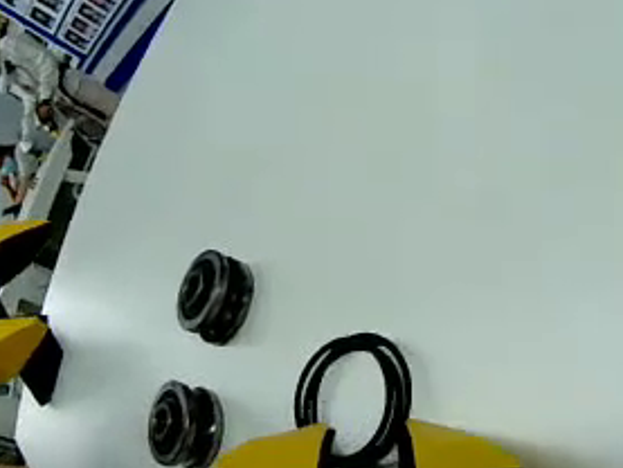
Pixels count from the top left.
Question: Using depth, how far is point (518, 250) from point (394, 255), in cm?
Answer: 4.7 cm

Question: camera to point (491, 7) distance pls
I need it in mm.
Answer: 172 mm

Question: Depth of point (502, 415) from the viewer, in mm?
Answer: 111 mm

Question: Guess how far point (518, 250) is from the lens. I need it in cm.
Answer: 12.6 cm

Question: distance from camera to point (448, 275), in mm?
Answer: 142 mm

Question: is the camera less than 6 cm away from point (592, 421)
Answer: No

